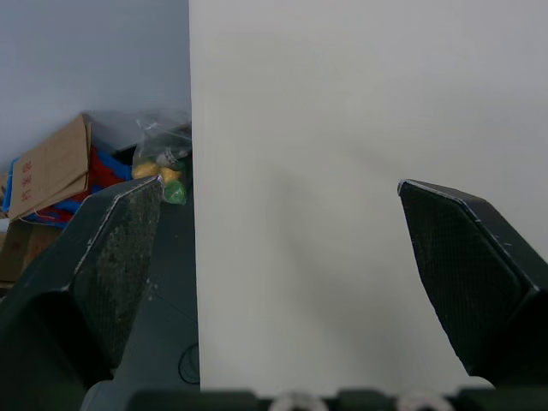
Prompt: Please verify whether the lens is less than 60 mm from pixel x=151, y=196.
Response: No.

Prompt: What's the range from the camera to pixel x=115, y=298, in mm? A rough figure will do.
Response: 66 mm.

Prompt: How far is pixel x=480, y=204 from me, looking through this camera, in mm? A rough figure will do.
Response: 71 mm.

Prompt: What's the distance from my viewpoint to pixel x=517, y=235, in mm? A rough figure will do.
Response: 63 mm.

